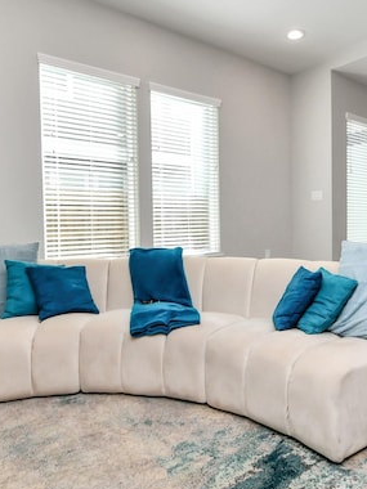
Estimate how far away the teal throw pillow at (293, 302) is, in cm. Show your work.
Edge pixels: (312, 271), (278, 330)
True span ~ 39.4 cm
Span in pixels = sqrt((312 - 278)**2 + (330 - 271)**2) = 68 px
Focal length ~ 410 px
Depth = focal length * true span / span in pixels = 410 * 39.4 / 68 = 237.6 cm
